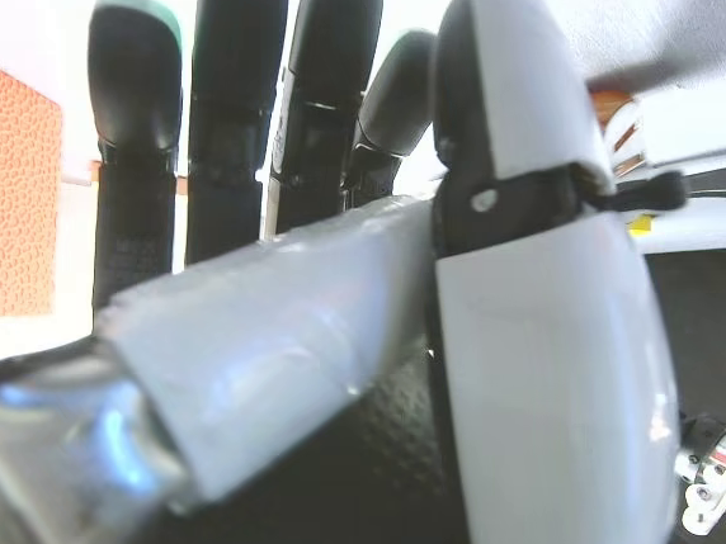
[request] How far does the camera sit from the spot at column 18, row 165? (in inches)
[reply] 7 inches
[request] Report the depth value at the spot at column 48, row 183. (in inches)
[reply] 8 inches
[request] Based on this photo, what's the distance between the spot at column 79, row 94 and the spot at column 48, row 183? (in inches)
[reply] 2 inches
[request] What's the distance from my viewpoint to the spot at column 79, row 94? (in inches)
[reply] 7 inches
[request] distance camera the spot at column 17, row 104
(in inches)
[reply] 7 inches
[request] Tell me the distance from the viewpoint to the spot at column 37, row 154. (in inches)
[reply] 7 inches
